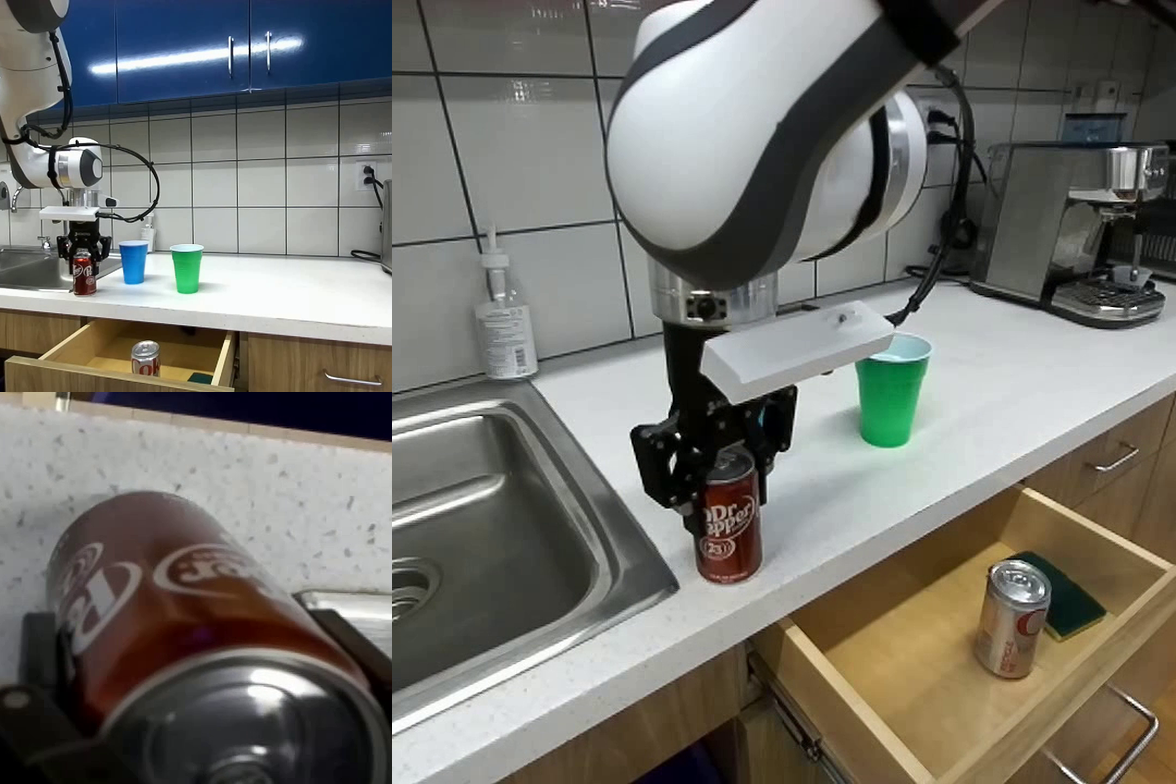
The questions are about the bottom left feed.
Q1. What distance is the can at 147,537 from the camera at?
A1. 16.7 centimeters

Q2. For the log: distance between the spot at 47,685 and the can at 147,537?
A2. 5.0 centimeters

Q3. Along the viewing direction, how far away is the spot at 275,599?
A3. 14.5 centimeters

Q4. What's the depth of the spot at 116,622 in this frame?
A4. 13.9 centimeters

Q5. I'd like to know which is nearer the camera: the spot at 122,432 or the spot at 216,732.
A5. The spot at 216,732

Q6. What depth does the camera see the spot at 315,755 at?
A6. 13.5 centimeters

